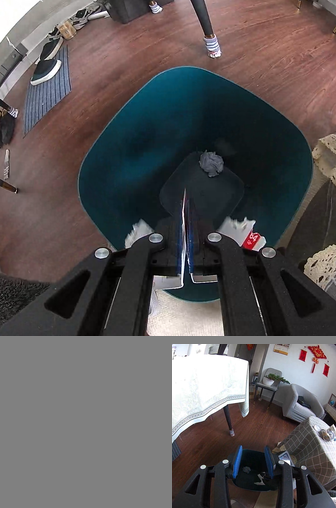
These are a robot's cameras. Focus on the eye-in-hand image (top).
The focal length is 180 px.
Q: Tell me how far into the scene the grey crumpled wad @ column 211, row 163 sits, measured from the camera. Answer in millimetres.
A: Somewhere near 411 millimetres.
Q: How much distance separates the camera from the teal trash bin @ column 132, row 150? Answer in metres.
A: It's about 0.260 metres away.
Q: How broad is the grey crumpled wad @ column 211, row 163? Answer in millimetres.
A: 65 millimetres wide.
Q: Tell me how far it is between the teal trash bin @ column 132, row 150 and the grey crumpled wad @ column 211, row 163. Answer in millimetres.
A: Around 209 millimetres, point to point.
